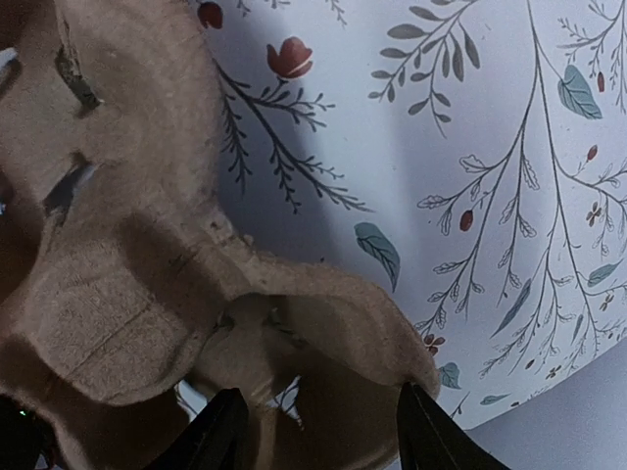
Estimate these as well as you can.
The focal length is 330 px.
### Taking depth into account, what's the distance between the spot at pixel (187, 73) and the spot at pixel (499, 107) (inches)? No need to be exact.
4 in

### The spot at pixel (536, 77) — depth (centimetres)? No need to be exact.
9 cm

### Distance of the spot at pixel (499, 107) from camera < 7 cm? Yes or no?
No

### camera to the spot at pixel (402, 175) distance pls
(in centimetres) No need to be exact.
10 cm

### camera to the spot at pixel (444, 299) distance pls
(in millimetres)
127 mm

